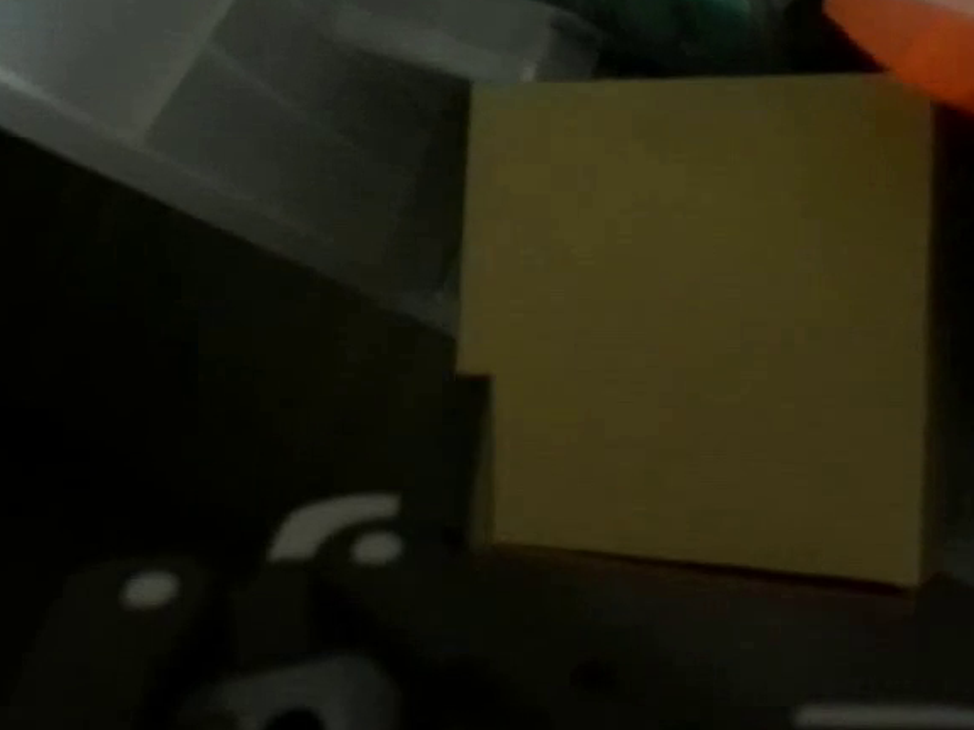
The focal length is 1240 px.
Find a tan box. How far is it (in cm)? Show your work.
Location: (707, 337)
Edges: (686, 561), (704, 81)
Size in the image = √((704 - 686)² + (561 - 81)²) = 480 px
Physical size ≈ 9.6 cm
Depth = focal length × physical size / size in the image = 1240 × 9.6 / 480 = 24.8 cm
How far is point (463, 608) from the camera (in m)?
0.103
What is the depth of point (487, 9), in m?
0.287
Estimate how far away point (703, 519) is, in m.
0.242
